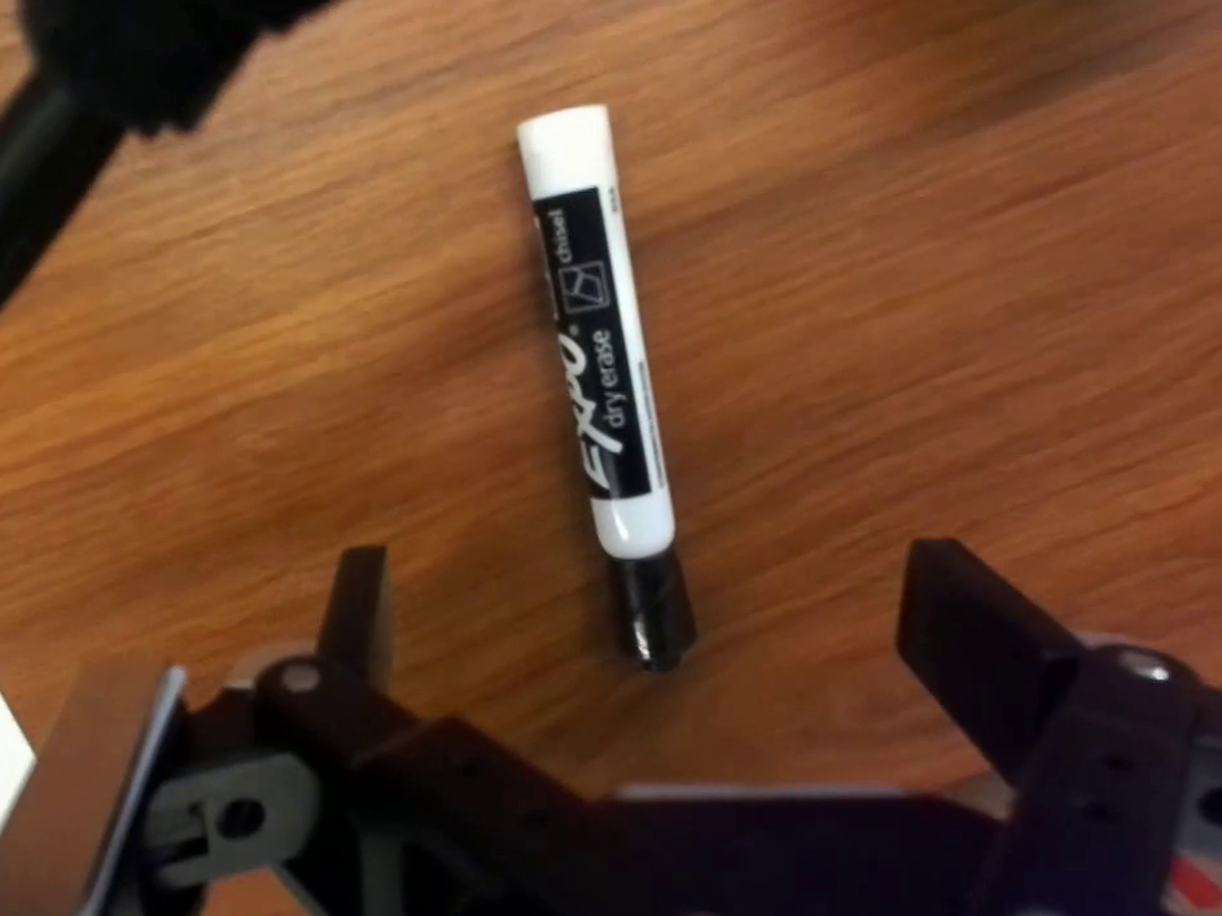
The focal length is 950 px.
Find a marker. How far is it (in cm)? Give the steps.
Pixel: (605, 363)
Endpoints: (560, 111), (653, 670)
Apparent span = sqrt((653 - 560)^2 + (670 - 111)^2) = 567 px
Physical span ≈ 11.9 cm
Distance from the camera = focal length * physical span / apparent span = 950 * 11.9 / 567 = 19.9 cm
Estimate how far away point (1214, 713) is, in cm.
11.4
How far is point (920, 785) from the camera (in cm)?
22.5
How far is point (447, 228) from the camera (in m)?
0.20
